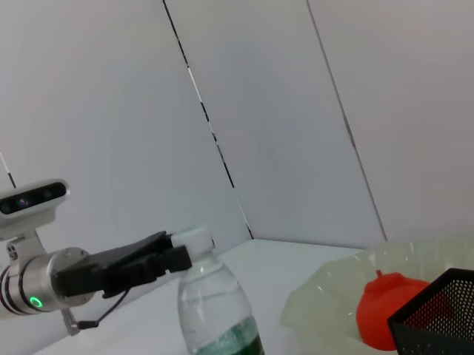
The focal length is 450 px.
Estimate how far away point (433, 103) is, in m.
0.53
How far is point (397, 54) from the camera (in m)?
0.55
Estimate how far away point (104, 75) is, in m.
0.90
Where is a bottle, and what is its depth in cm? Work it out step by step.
Position in the image: (216, 319)
Edge pixels: (178, 305), (241, 288)
Apparent size = sqrt((241 - 178)^2 + (305 - 288)^2) = 65 px
True size ≈ 4.9 cm
Distance = focal length * true size / apparent size = 450 * 4.9 / 65 = 33.9 cm
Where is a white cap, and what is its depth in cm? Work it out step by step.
Position in the image: (198, 240)
Edge pixels: (187, 229), (198, 255)
Apparent size = sqrt((198 - 187)^2 + (255 - 229)^2) = 28 px
True size ≈ 2.1 cm
Distance = focal length * true size / apparent size = 450 * 2.1 / 28 = 33.8 cm
